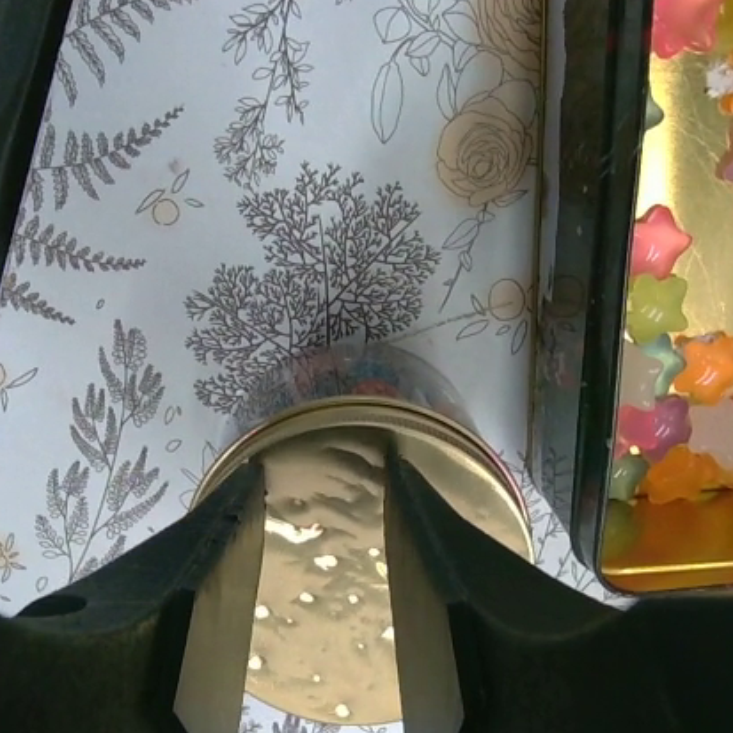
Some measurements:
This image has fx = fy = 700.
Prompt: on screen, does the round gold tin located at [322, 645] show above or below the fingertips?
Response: below

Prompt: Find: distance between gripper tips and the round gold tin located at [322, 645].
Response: 4.6 cm

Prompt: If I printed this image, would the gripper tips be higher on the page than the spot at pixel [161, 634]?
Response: yes

